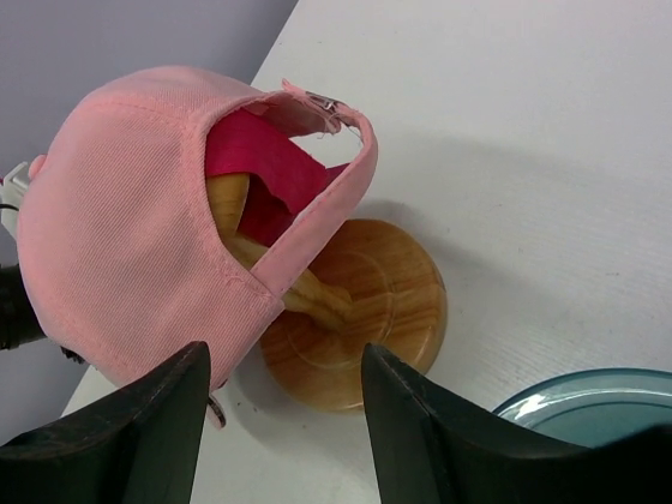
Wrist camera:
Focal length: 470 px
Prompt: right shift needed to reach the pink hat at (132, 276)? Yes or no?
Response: no

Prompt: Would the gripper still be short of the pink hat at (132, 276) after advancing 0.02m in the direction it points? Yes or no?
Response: yes

